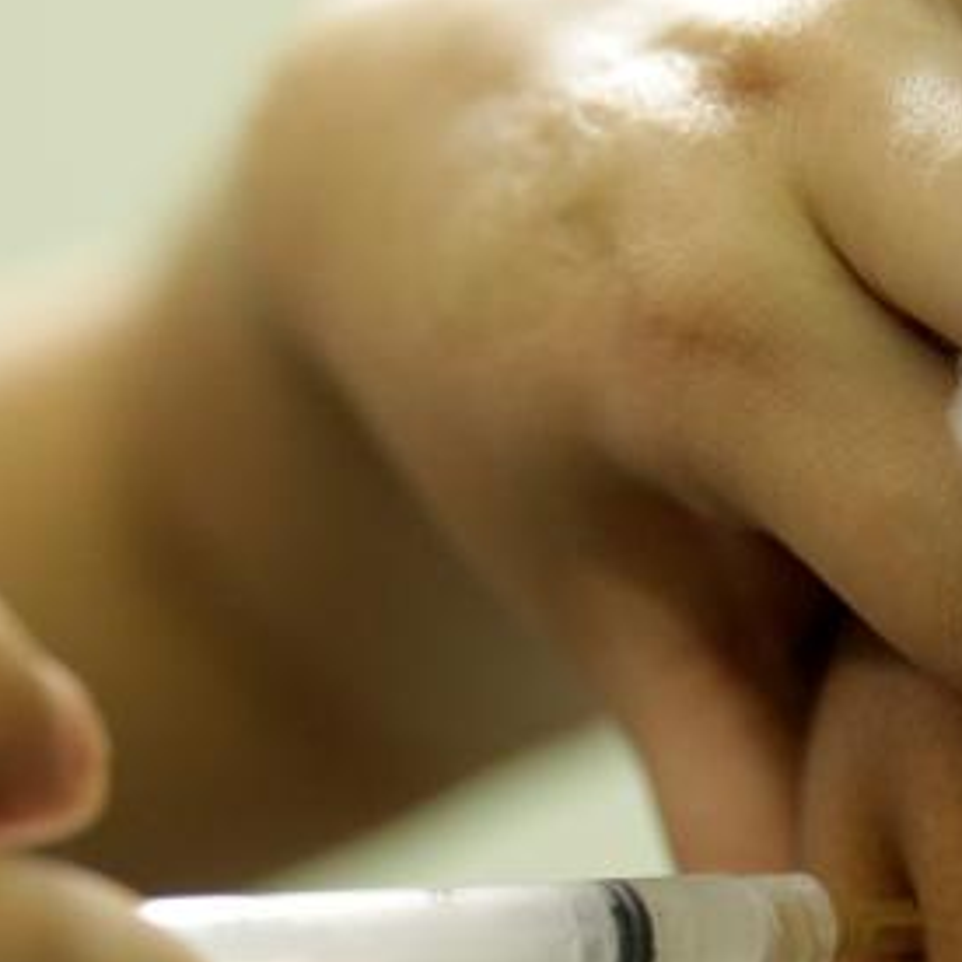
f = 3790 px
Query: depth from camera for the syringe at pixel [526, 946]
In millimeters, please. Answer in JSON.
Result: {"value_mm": 310}
